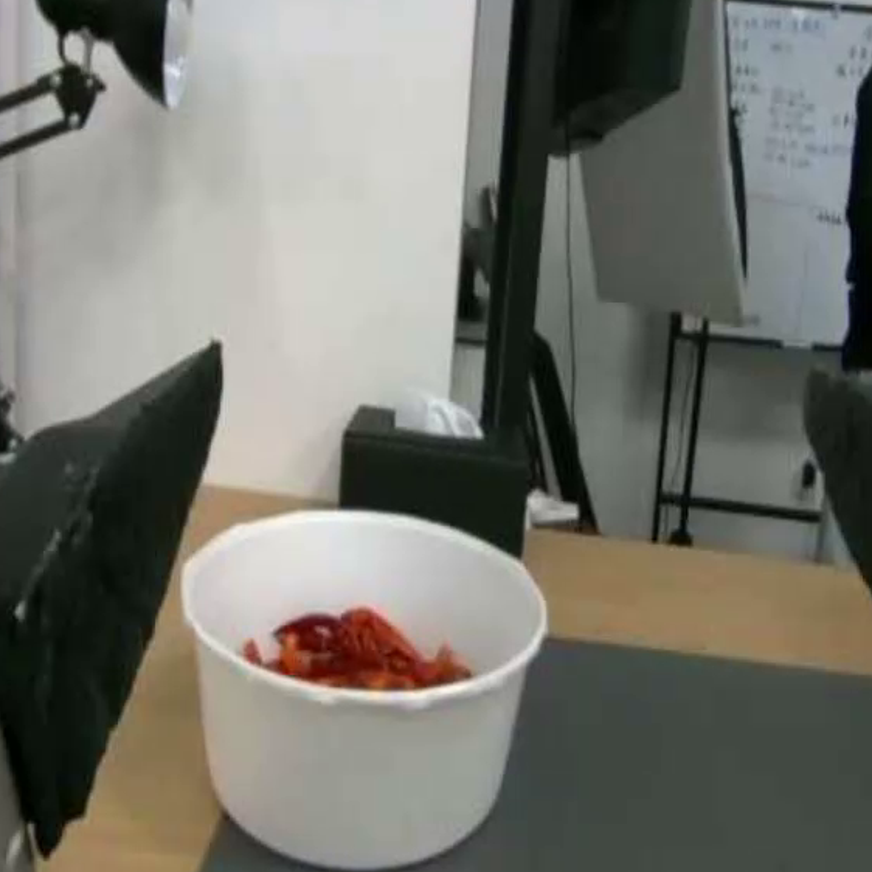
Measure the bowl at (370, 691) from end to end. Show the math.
Actual size ≈ 18.0 cm
Edge pixels: (200, 691), (522, 691)
Size in pixels = 522 − 200 = 322 px
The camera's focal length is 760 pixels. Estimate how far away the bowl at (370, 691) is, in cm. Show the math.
Depth = focal length × actual size / size in pixels = 760 × 18.0 / 322 = 42.5 cm
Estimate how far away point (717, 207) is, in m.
1.785
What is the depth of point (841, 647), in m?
0.709
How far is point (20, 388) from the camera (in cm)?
93.3
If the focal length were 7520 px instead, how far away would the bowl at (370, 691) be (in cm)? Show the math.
Depth = focal length × actual size / size in pixels = 7520 × 18.0 / 322 = 420.4 cm
